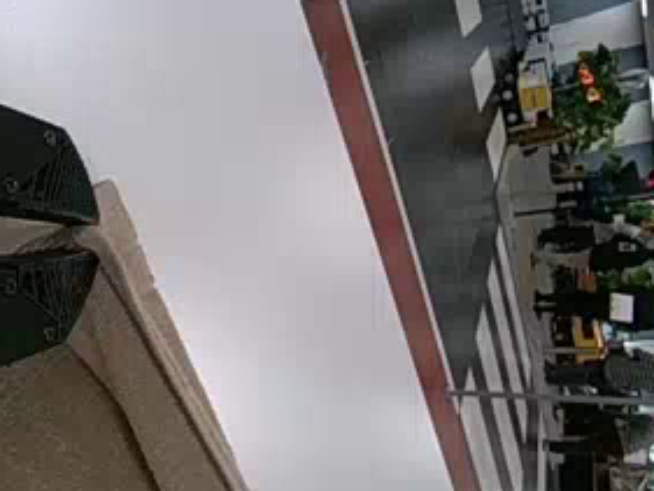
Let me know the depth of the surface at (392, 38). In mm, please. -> 3677
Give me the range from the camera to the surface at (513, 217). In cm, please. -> 688.5
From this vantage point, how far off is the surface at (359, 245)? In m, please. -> 0.632
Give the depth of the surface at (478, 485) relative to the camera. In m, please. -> 4.209
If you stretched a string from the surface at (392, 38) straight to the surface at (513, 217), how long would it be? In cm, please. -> 391.5
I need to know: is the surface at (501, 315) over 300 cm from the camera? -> yes
